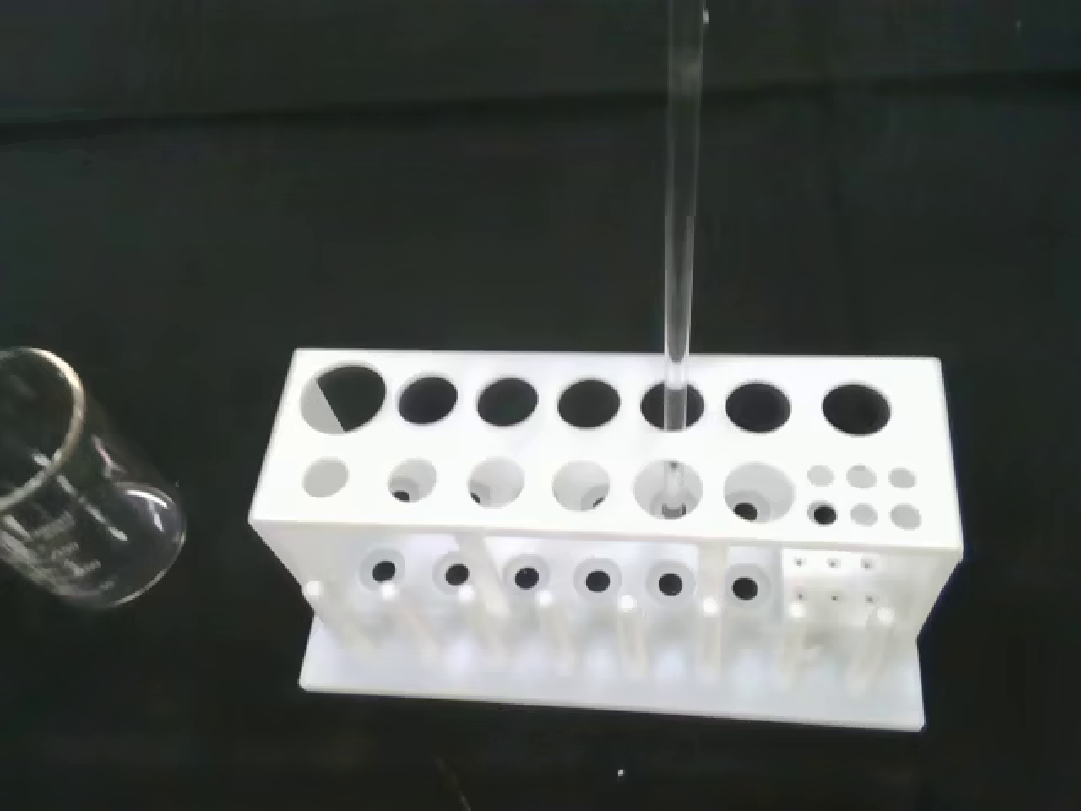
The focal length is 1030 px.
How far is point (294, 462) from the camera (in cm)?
35.4
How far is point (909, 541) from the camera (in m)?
0.313
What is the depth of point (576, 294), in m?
0.493
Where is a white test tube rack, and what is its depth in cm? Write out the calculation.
Location: (475, 558)
Opposite edges: (255, 528), (961, 545)
Span in pixels = sqrt((961 - 255)^2 + (545 - 528)^2) = 706 px
True span ≈ 22.6 cm
Distance = focal length * true span / span in pixels = 1030 * 22.6 / 706 = 33.0 cm
